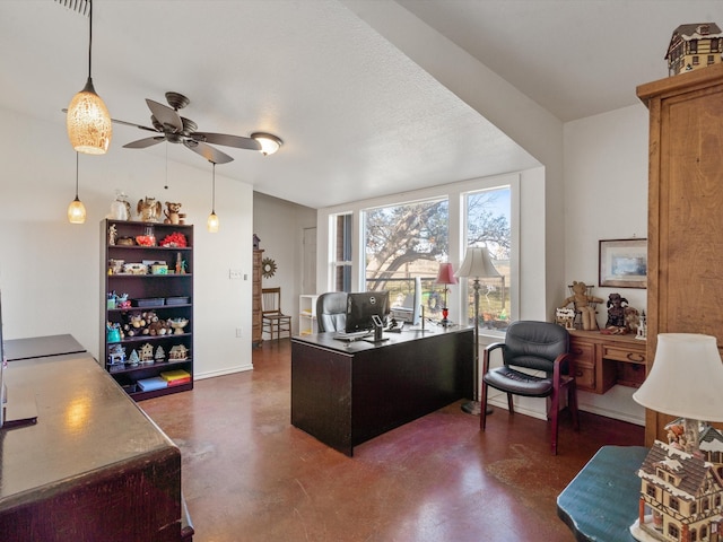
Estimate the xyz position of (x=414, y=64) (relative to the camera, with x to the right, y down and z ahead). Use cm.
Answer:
(33, -128, 223)

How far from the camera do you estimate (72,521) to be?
0.87 metres

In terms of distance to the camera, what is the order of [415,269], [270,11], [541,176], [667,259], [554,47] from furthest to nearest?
[415,269] > [541,176] > [554,47] > [270,11] > [667,259]

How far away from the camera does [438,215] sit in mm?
4453

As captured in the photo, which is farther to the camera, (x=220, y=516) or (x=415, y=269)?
(x=415, y=269)

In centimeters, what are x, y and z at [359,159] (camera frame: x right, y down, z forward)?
(-2, -117, 379)

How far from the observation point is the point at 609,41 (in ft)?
7.91

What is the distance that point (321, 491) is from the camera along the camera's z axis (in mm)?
2270

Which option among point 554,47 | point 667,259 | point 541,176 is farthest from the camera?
point 541,176

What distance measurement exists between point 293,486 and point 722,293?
240 cm

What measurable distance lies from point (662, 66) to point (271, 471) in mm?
3986

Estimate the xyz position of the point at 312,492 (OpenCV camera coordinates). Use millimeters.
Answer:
(-308, 1393, 2260)

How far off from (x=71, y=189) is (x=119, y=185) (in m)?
0.43

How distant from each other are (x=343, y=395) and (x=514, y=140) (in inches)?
99.1

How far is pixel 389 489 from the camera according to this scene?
230 cm

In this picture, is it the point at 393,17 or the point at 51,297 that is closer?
the point at 393,17

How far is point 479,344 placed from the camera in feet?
12.9

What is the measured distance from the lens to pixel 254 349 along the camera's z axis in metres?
6.26

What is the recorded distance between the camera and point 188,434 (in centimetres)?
310

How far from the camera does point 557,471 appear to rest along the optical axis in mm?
2510

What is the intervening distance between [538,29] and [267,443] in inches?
140

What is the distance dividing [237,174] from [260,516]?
12.9 feet
